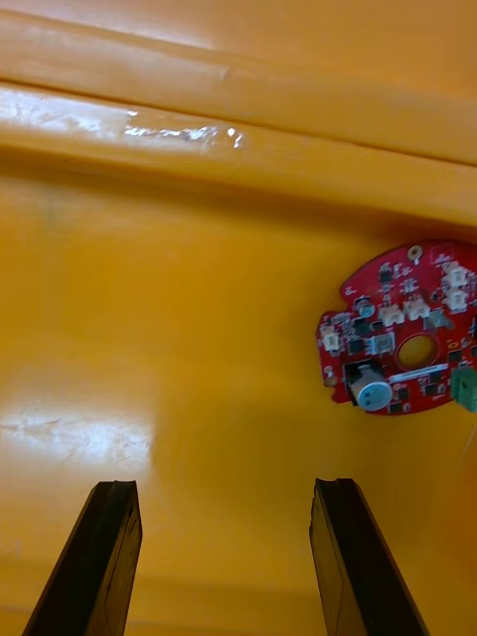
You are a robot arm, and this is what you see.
- range to pixel <382, 526> (inches): 8.7
- distance from camera to the board @ <403, 327> (inches): 6.9
- closer one (pixel <154, 88>, pixel <330, 385>): pixel <154, 88>
- pixel <428, 251> depth value (inches): 6.4
- viewer distance to pixel <304, 227> (inches): 6.7
- lens-to-pixel <48, 324> distance (inches): 7.2
- the board @ <403, 327> to pixel <382, 526> dist (inches): 4.9
